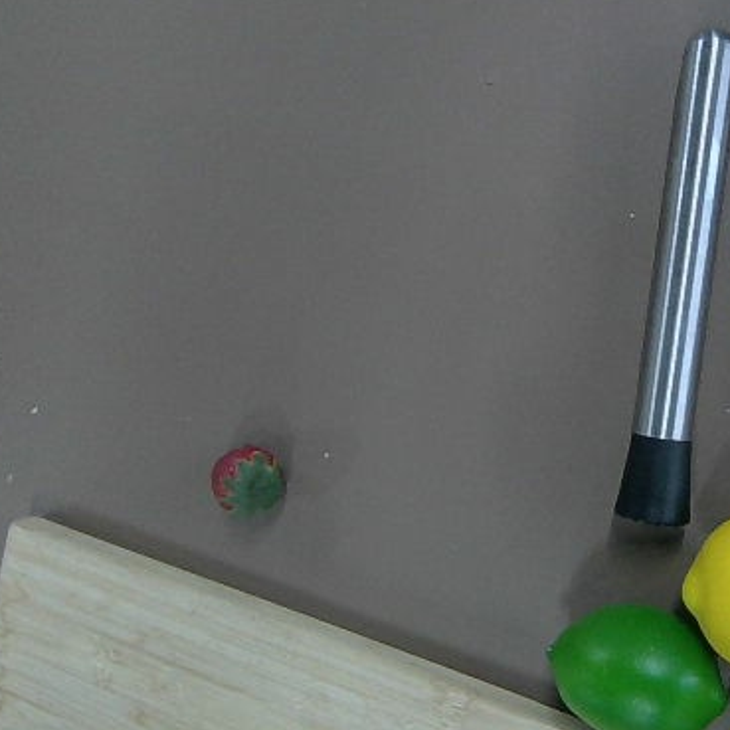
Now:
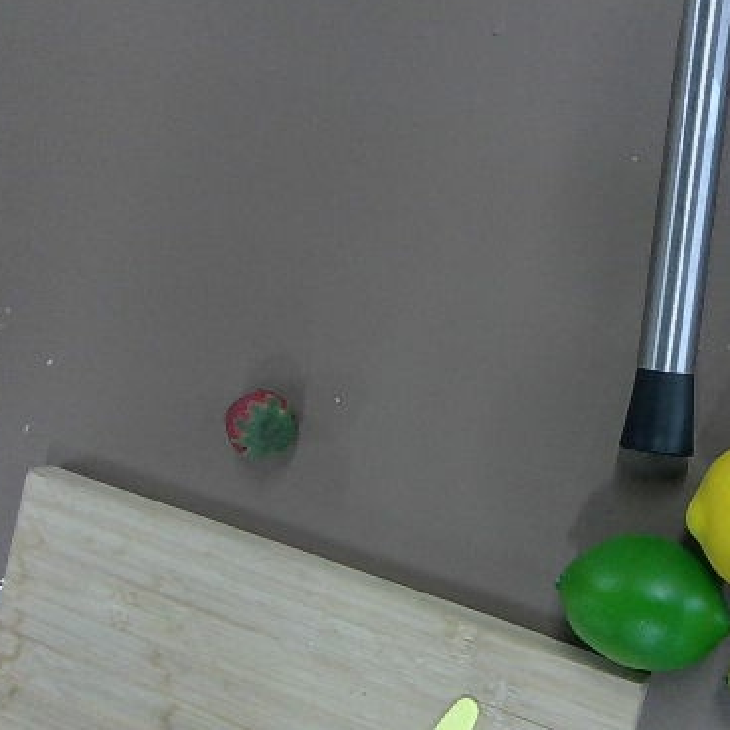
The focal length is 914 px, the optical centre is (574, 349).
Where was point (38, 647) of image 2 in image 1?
[21, 703]
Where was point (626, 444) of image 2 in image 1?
[621, 511]
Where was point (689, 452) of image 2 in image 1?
[685, 520]
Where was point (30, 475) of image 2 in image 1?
[13, 527]
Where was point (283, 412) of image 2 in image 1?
[271, 469]
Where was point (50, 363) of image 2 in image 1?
[34, 411]
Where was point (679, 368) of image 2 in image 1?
[675, 435]
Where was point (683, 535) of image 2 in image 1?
[678, 606]
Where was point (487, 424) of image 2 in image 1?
[479, 484]
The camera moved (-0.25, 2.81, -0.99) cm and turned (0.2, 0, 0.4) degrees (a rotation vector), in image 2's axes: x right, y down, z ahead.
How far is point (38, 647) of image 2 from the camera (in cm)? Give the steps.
In image 1: (21, 703)
Lens distortion: small
Without the rotation = (21, 703) rotated by (-0.2, 0, -0.4) degrees = (23, 711)
Shift in y = 711 - 647 = 64 px
Pixels from centre = 711 - 349 = 362 px
Depth = (focal length × move down - pixels from centre × move ahead) / shift = (914 × 2.81 - 362 × (-0.99)) / 64 = (2568.34 - (-358.38)) / 64 = 2926.72 / 64 = 45.7 cm
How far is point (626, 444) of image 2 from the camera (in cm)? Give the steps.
In image 1: (621, 511)
Lens distortion: small
Without the rotation = (621, 511) rotated by (-0.2, 0, -0.4) degrees = (622, 514)
Shift in y = 514 - 444 = 70 px
Pixels from centre = 514 - 349 = 165 px
Depth = (focal length × move down - pixels from centre × move ahead) / shift = (914 × 2.81 - 165 × (-0.99)) / 70 = (2568.34 - (-163.35)) / 70 = 2731.69 / 70 = 39.0 cm
